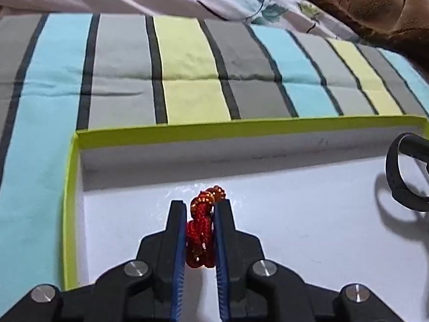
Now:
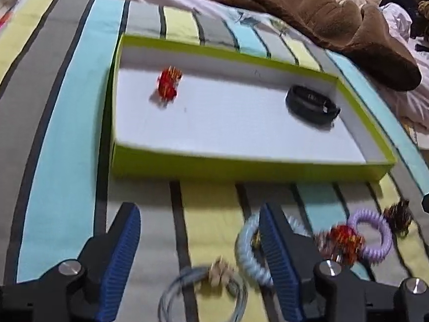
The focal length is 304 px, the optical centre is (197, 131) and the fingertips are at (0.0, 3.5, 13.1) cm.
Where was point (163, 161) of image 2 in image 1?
out of view
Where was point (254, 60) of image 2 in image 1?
[316, 124]
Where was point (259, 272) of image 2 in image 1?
out of view
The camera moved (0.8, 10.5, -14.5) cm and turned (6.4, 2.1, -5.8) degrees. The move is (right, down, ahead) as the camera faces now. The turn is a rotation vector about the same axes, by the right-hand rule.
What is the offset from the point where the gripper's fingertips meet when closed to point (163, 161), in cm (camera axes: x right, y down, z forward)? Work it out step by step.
Match in image 1: out of view, so can't triangulate
Estimated depth ~ 19.6 cm
Right of the camera = (x - centre x) * depth / focal length = (163 - 197) * 19.6 / 304 = -2.2 cm
Down from the camera = (y - centre y) * depth / focal length = (161 - 131) * 19.6 / 304 = 1.9 cm
Offset = (right, down, depth) - fingertips = (-2.2, 1.9, 19.6) - (0.0, 3.5, 13.1) = (-2.2, -1.6, 6.5) cm
Between the fingers? no
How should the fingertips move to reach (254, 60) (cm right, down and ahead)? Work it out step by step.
Match in image 1: (316, 124)
Lens distortion: small
Without the rotation = (316, 124) rotated by (-6.4, -2.1, 5.8) degrees = (302, 169)
Disparity in y = 169 - 60 = 109 px
Pixels from centre = 169 - 131 = 38 px
Depth = (focal length * move down - pixels from centre * move ahead) / disparity = (304 * 10.5 - 38 * (-14.5)) / 109 = (3192 - (-551)) / 109 = 3743 / 109 = 34.3 cm
Right of the camera ~ 6.6 cm
Down from the camera ~ -8.3 cm
Offset = (right, down, depth) - fingertips = (6.6, -8.3, 34.3) - (0.0, 3.5, 13.1) = (6.6, -11.8, 21.2) cm
Between the fingers? no
